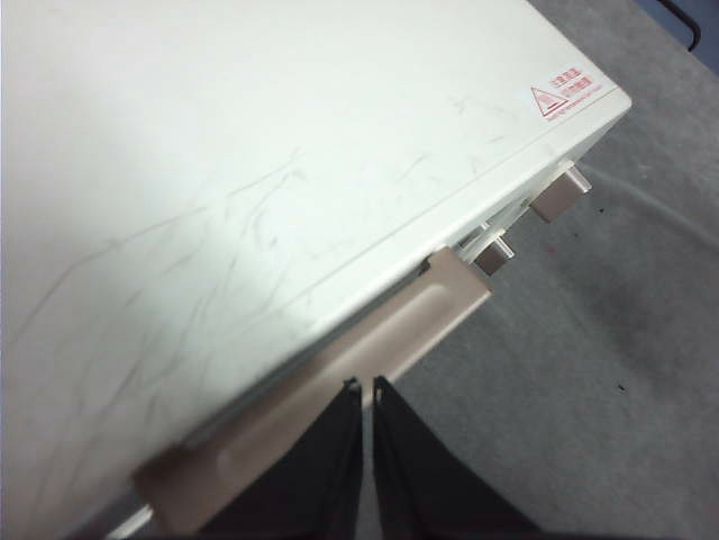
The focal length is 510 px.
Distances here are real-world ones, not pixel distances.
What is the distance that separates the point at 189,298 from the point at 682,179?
0.618m

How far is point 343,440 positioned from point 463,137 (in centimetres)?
16.1

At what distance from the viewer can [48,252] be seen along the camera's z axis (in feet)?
0.484

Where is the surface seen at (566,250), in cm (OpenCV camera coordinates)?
(19.1, -1.9, 49.3)

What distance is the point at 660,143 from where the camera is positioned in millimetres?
614

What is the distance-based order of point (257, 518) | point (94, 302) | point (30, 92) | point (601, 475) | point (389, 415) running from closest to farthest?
1. point (257, 518)
2. point (389, 415)
3. point (94, 302)
4. point (30, 92)
5. point (601, 475)

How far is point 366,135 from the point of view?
0.666 feet

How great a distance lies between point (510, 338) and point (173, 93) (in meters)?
0.330

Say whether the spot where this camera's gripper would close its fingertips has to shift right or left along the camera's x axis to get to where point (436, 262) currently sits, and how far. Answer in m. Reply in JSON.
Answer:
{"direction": "right", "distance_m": 0.026}

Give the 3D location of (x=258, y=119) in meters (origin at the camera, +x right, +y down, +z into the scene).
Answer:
(-0.041, -0.056, 0.191)

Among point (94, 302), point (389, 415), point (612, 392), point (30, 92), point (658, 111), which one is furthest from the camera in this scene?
point (658, 111)

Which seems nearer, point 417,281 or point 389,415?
point 389,415

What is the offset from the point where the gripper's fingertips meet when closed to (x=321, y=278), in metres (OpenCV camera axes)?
(-0.016, -0.027, 0.046)

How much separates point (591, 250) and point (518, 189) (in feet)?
1.041

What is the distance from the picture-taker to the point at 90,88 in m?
0.177

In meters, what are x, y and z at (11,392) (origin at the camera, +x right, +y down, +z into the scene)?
(-0.090, 0.031, 0.130)

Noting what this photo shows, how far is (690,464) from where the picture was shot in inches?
16.56

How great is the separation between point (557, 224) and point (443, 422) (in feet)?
0.796

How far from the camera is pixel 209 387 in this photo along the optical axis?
0.475ft

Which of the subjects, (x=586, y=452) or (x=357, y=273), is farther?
(x=586, y=452)

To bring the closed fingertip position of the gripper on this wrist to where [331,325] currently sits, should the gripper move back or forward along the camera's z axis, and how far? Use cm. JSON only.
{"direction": "forward", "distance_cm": 4.3}

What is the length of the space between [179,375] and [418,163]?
0.391 ft

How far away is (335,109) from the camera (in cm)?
20.4

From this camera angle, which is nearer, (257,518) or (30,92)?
(257,518)

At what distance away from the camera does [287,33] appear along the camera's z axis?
0.711ft

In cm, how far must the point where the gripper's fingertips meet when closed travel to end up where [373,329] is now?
5.9

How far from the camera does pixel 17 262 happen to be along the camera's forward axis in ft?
0.472
